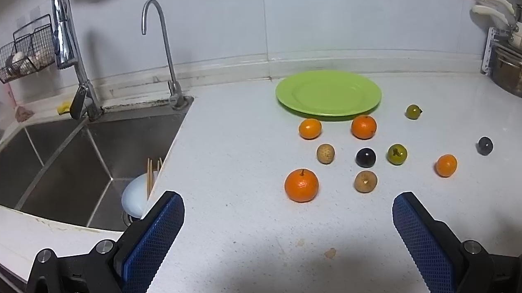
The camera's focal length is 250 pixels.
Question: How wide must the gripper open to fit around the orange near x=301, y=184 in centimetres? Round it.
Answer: Approximately 4 centimetres.

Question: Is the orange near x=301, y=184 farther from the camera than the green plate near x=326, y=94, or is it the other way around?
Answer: The more distant is the green plate.

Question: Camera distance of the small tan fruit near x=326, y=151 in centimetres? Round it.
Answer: Roughly 34 centimetres from the viewpoint.

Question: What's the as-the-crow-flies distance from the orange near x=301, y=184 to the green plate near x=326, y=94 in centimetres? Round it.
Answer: I get 29 centimetres.

